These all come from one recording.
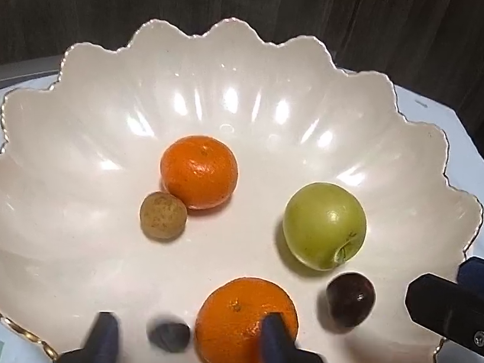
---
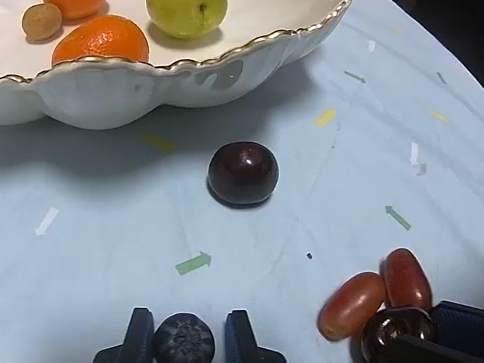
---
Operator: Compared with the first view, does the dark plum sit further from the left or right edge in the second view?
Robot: Right
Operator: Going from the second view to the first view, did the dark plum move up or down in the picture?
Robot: Down
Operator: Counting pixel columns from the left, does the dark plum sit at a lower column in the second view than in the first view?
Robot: Yes
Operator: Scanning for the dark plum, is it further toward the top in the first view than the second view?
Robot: No
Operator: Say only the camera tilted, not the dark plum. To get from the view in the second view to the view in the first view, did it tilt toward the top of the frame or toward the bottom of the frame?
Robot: Toward the top of the frame
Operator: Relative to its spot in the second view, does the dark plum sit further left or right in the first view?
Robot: Right
